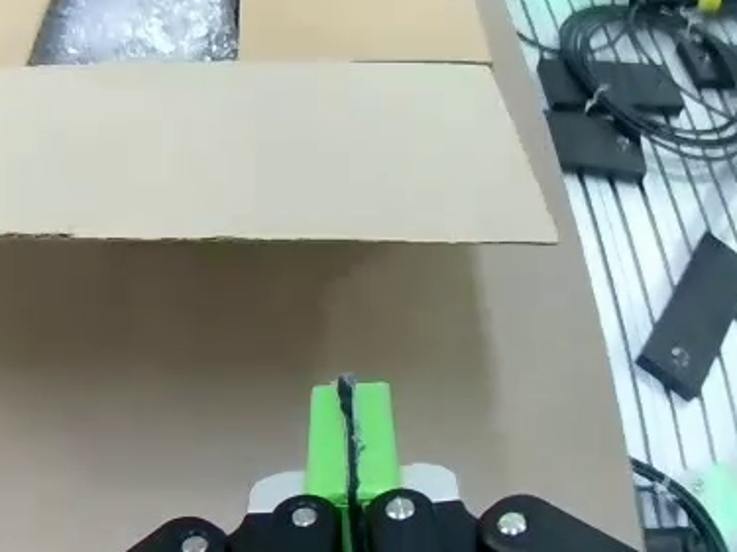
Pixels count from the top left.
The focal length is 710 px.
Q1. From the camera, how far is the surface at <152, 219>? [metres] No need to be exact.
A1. 0.23 m.

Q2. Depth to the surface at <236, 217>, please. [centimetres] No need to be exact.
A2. 24 cm.

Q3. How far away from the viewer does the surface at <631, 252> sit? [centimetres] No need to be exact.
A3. 59 cm.

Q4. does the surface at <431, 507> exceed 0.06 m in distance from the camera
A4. Yes.

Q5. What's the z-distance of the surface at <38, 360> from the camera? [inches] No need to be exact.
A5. 13 in.

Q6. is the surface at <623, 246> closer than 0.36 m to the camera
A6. No.

